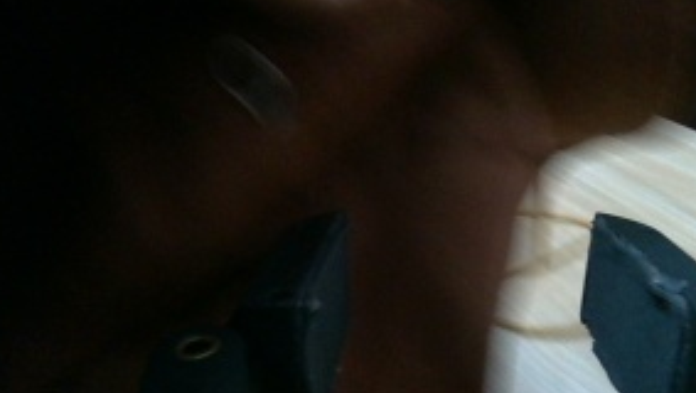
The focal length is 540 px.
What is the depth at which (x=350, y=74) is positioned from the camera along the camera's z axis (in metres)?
0.105

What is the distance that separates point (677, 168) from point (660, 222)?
113mm

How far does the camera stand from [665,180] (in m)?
0.535

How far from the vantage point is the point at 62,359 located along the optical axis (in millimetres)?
110

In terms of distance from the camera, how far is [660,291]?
0.236 ft

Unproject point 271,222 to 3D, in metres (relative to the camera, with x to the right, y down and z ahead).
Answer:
(-0.016, 0.006, 0.116)

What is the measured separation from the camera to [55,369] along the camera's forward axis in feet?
0.359

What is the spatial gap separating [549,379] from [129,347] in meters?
0.323

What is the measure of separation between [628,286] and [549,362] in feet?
1.055

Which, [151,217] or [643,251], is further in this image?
[151,217]

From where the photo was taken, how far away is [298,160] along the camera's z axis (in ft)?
0.387

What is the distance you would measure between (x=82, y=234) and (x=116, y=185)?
0.014 meters

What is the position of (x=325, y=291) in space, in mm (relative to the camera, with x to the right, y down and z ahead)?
(-3, 15, 83)

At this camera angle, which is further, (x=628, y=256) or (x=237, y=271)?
(x=237, y=271)

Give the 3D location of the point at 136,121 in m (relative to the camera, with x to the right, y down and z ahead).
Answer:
(-0.045, -0.016, 0.122)

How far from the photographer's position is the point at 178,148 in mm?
116

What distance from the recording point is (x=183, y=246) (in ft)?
0.416

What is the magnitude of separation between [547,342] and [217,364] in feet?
1.213

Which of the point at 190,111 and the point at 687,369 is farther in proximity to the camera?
the point at 190,111

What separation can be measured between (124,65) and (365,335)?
8.2cm

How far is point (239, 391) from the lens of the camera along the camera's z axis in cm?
6.2
